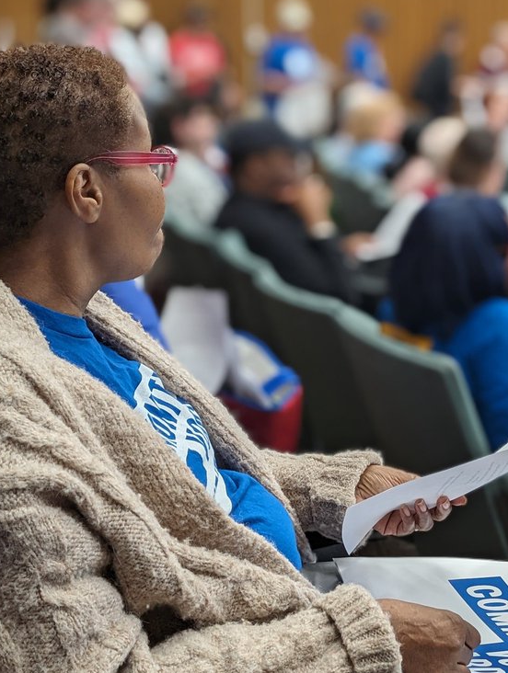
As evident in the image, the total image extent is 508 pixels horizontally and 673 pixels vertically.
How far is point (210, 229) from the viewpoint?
3.88 meters

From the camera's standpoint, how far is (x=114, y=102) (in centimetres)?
112

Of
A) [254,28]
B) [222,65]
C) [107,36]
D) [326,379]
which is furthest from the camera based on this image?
[254,28]

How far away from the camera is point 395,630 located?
116 cm

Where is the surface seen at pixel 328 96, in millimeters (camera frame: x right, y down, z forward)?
(709, -2304, 10529)

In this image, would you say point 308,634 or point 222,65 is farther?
point 222,65

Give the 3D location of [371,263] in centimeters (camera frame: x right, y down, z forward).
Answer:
(44, -27, 412)

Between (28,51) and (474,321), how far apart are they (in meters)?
1.30

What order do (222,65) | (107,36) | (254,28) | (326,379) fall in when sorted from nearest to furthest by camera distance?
1. (326,379)
2. (107,36)
3. (222,65)
4. (254,28)

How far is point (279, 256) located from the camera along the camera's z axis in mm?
3442

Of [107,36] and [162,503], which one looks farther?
[107,36]

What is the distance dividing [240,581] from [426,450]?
3.50 ft

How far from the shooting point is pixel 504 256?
2227mm

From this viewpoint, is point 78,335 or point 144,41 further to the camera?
point 144,41

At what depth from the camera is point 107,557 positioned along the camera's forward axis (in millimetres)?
1020

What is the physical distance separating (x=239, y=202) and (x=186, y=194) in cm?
97

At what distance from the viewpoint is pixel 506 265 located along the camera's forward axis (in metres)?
2.23

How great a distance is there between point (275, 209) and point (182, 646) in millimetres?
2584

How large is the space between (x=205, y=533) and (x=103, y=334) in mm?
306

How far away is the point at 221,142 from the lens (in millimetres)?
5276

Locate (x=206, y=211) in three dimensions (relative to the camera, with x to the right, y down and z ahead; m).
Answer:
(-0.19, -0.51, 4.52)

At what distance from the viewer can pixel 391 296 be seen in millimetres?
2394

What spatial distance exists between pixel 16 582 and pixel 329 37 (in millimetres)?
13135
